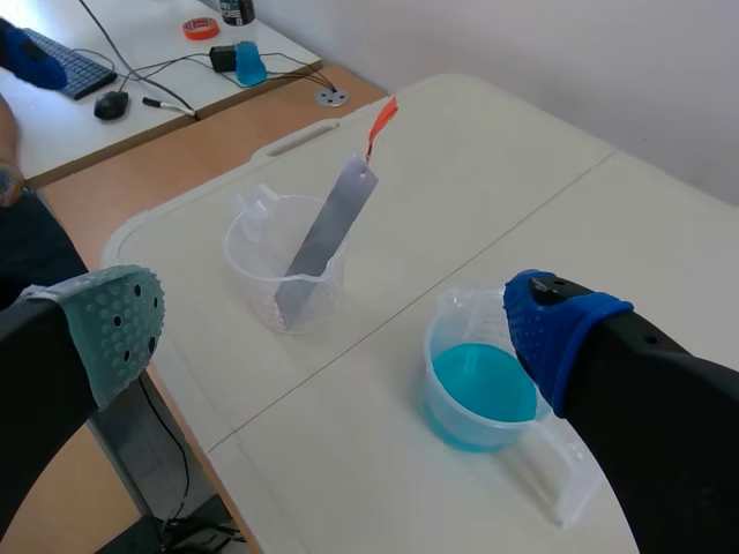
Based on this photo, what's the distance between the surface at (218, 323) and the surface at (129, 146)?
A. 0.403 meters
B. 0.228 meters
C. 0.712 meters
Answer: C
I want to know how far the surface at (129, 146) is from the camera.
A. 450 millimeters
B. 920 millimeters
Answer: B
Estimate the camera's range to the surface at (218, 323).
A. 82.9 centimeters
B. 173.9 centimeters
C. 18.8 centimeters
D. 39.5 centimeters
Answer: D
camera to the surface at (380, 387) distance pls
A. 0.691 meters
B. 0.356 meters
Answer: B
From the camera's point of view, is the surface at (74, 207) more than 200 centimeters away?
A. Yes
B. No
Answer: B
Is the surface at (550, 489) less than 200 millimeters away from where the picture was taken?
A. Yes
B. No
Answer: B
